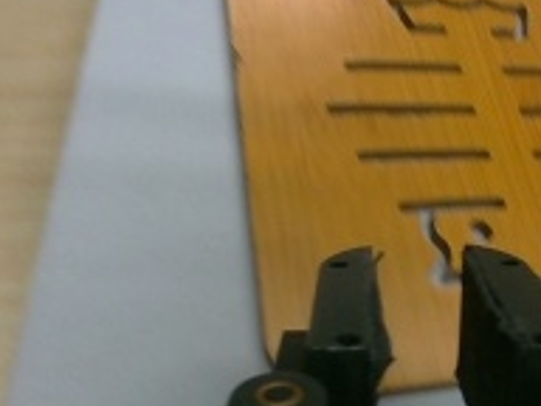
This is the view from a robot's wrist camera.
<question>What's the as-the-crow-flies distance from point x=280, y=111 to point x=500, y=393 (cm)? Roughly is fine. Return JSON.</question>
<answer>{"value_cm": 10}</answer>
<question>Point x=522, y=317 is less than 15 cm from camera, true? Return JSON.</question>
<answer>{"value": true}</answer>
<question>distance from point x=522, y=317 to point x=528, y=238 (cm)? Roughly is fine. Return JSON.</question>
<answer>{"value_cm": 8}</answer>
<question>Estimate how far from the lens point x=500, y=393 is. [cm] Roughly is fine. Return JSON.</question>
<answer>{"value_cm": 7}</answer>
